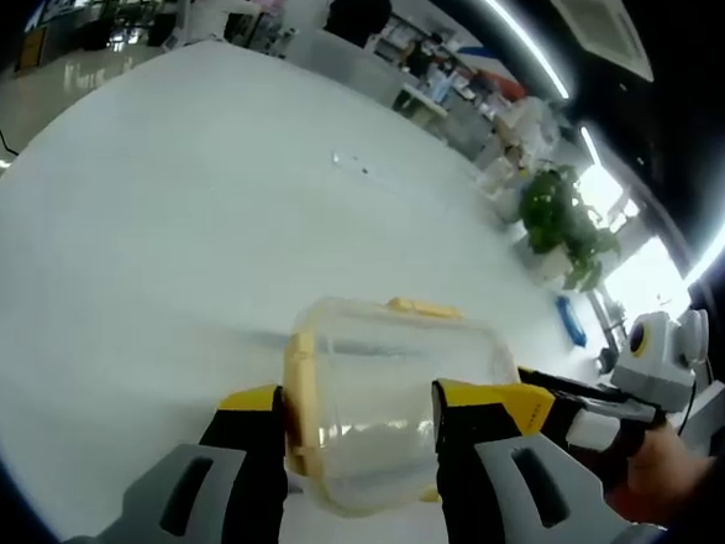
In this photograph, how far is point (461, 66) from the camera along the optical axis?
302.2 centimetres

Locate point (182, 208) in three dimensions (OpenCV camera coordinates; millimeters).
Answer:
(-159, -55, 187)

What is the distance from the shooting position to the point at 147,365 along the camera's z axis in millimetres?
111

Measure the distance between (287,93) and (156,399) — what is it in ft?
1.924

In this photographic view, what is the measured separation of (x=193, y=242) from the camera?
0.178 meters

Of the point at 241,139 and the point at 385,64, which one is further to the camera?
the point at 385,64

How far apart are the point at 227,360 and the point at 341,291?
11.9cm

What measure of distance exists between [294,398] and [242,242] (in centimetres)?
15.4

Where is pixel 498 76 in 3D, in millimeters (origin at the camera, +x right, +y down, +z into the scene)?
(2418, -3416, 3171)

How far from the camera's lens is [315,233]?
26.0 centimetres

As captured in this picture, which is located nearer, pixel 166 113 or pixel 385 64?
pixel 166 113

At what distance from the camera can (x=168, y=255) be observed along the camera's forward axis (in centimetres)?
16.0

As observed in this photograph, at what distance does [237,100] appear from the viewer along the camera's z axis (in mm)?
340

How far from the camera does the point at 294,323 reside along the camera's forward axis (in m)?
0.192

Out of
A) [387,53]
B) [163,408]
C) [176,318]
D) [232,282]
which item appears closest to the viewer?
[163,408]

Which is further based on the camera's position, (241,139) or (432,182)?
(432,182)

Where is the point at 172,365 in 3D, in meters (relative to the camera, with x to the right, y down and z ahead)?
(-0.115, 0.058, 0.121)

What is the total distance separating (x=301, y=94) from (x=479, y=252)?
0.523 meters

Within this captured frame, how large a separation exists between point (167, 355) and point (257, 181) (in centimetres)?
20.2

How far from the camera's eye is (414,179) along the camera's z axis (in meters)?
0.498

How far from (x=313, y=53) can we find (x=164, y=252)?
861 millimetres

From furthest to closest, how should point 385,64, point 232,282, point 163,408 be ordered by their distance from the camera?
point 385,64
point 232,282
point 163,408

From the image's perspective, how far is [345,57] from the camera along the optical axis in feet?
2.208
